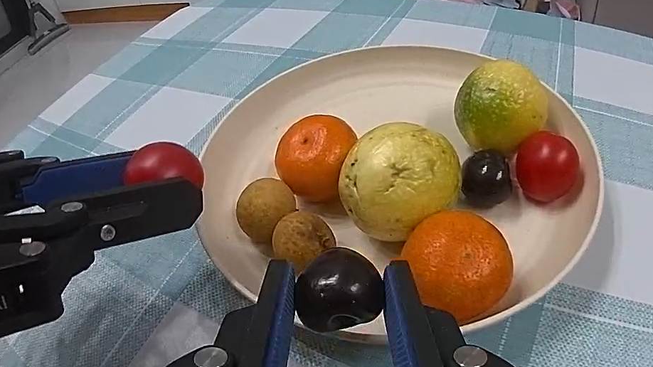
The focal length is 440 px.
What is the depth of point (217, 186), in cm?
21.5
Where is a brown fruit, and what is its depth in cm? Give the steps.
Position in the image: (302, 234)
Edges: (275, 257), (323, 220)
Size in pixels = sqrt((323 - 275)**2 + (257 - 220)**2) = 61 px
Real size ~ 2.5 cm
Distance = focal length * real size / size in pixels = 440 * 2.5 / 61 = 18.0 cm
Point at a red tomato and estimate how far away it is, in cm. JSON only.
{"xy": [548, 166], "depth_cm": 18.0}
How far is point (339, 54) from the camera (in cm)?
27.3
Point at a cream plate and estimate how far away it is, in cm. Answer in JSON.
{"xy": [373, 86], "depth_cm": 27.6}
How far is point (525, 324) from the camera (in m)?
0.157
